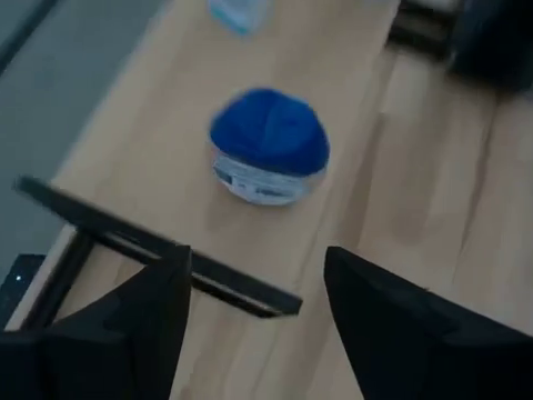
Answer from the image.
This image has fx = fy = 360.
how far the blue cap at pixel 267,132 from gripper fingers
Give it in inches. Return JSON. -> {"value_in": 4.0}
